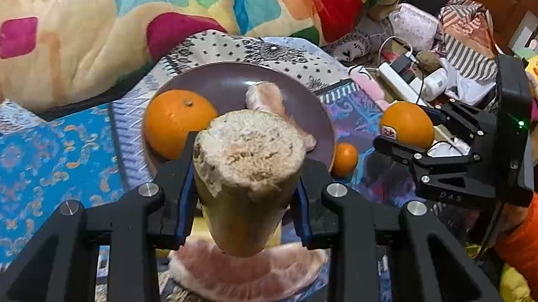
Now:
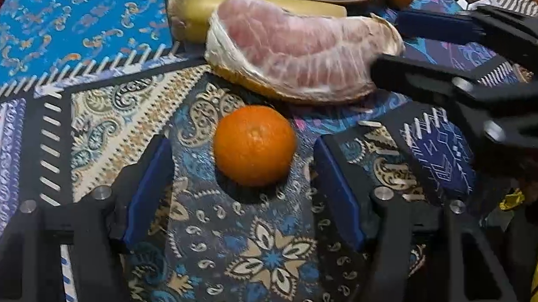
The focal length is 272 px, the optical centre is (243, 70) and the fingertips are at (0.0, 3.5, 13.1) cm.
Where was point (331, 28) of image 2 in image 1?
[265, 260]
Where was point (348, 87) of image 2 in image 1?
[278, 296]
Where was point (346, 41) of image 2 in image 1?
[277, 268]
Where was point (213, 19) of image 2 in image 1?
[172, 257]
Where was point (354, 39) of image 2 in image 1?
[284, 266]
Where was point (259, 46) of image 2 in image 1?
[209, 279]
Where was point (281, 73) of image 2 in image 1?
[227, 294]
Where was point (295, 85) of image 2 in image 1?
[237, 299]
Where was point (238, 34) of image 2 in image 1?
[193, 270]
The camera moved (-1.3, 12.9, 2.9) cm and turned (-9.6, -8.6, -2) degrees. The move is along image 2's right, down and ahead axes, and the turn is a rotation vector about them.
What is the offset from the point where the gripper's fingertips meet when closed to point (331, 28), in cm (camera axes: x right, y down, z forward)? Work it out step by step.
In image 1: (265, 260)
Lens distortion: too large to triangulate
Estimated depth ≈ 14.1 cm
Right of the camera ≈ 4.8 cm
Down from the camera ≈ -2.2 cm
From the fingertips = (right, down, depth) - fingertips = (4.8, -2.2, 14.1) - (0.0, 3.5, 13.1) = (4.8, -5.7, 1.0) cm
Between the fingers? no
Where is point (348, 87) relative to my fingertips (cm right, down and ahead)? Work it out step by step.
In image 1: (278, 296)
Lens distortion: too large to triangulate
Estimated depth ≈ 13.5 cm
Right of the camera ≈ 5.5 cm
Down from the camera ≈ 0.9 cm
From the fingertips = (right, down, depth) - fingertips = (5.5, 0.9, 13.5) - (0.0, 3.5, 13.1) = (5.5, -2.6, 0.4) cm
Between the fingers? no
